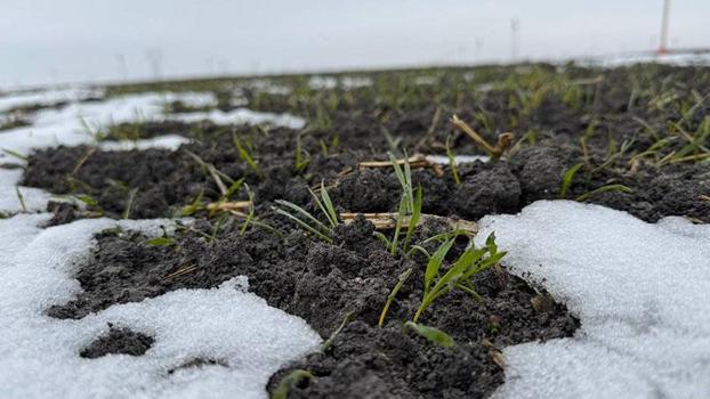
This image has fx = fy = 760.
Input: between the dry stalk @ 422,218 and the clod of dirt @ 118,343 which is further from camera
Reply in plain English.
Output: Checking the dry stalk @ 422,218 against the clod of dirt @ 118,343, the farther from the camera turns out to be the dry stalk.
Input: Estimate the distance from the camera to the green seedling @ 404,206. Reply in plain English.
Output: The green seedling @ 404,206 appears at a camera distance of 26.0 inches.
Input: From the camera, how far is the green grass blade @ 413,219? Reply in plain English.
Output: Along the camera's viewing axis, the green grass blade @ 413,219 is 26.1 inches out.
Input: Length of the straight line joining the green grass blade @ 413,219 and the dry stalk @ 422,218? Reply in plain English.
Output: The distance from the green grass blade @ 413,219 to the dry stalk @ 422,218 is 2.5 inches.
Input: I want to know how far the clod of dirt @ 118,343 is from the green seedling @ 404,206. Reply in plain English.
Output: In the real scene, the clod of dirt @ 118,343 and the green seedling @ 404,206 are separated by 10.3 inches, point to point.
